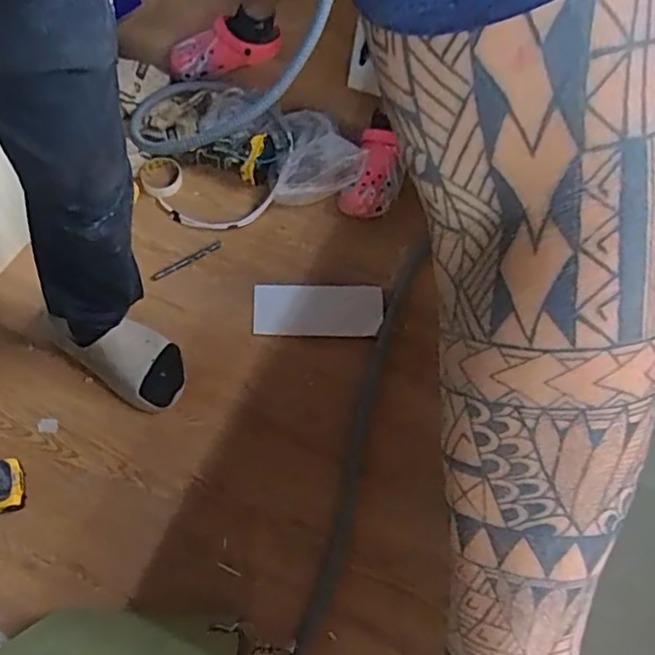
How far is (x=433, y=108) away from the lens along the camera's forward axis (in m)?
0.229

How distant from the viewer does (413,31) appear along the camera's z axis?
0.716 ft

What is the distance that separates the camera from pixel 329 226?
1.297m

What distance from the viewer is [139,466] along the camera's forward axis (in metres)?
1.012

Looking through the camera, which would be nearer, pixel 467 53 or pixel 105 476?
pixel 467 53

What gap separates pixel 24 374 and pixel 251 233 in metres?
0.518

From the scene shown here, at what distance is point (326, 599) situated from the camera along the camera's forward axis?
93.6 centimetres

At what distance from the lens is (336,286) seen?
3.956ft

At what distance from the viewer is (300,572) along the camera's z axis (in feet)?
3.112

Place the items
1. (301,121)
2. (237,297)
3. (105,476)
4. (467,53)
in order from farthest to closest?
(301,121) → (237,297) → (105,476) → (467,53)

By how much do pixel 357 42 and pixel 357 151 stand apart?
0.960 ft

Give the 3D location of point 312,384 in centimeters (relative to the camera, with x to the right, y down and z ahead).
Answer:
(-3.0, 10.6, 111.3)

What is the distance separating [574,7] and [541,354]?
0.356ft

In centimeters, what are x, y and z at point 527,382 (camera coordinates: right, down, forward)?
(7.4, 2.2, 24.9)

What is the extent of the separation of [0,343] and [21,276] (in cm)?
14.6

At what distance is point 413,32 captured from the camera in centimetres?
21.9

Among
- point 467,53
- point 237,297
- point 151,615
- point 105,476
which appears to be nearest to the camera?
point 467,53

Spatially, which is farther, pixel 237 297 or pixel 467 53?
pixel 237 297

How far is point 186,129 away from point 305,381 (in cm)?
56.7

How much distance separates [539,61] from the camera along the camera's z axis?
0.688 ft

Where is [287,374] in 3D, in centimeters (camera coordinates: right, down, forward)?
(-7.4, 8.9, 112.0)

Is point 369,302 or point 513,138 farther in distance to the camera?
point 369,302

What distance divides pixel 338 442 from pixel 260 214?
500 millimetres
